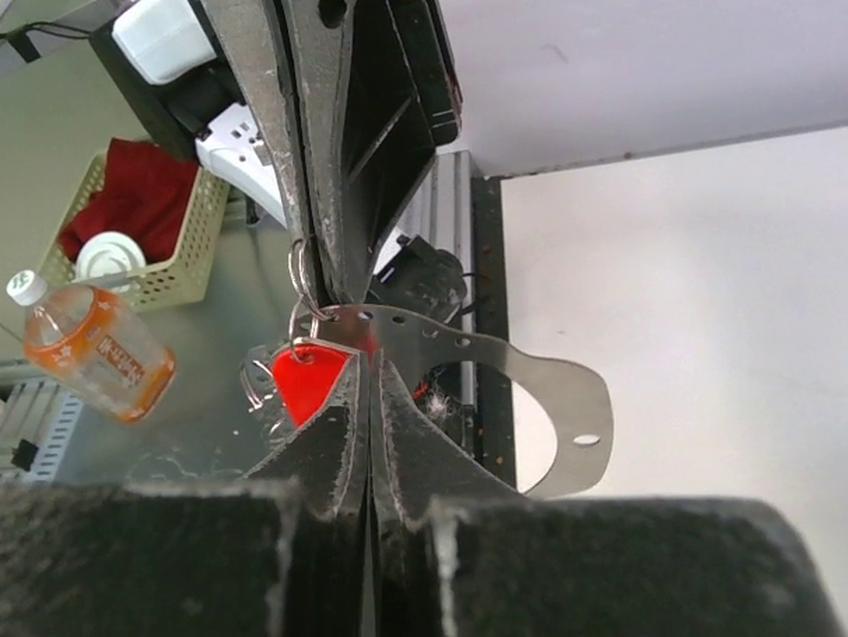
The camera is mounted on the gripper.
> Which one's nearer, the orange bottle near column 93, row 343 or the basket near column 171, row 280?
The orange bottle, I think.
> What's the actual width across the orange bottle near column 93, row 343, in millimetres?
About 97 millimetres.
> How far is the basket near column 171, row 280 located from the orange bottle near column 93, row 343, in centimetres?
Straight line: 16.4 centimetres.
